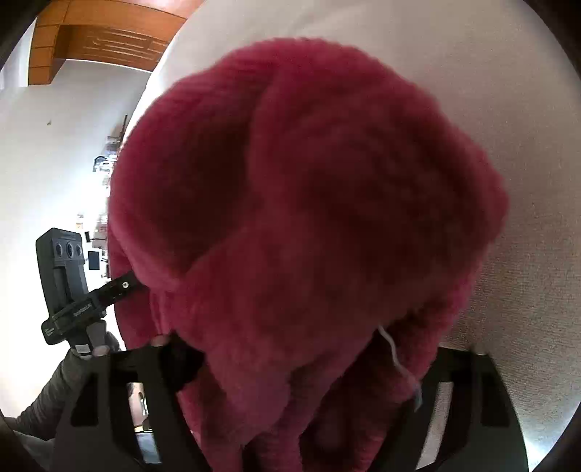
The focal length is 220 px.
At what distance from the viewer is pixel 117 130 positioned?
2001mm

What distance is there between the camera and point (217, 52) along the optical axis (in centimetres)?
21.0

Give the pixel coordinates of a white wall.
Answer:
[65,153]

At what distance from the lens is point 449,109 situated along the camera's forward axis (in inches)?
2.88

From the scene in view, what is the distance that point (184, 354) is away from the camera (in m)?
0.068

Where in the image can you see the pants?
(309,203)

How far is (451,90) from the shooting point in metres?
0.068

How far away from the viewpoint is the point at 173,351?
6.8 centimetres

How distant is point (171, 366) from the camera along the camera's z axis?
6.3 centimetres

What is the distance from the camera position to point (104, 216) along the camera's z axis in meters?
1.811

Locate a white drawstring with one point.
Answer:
[395,359]

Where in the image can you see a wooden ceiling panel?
(98, 40)
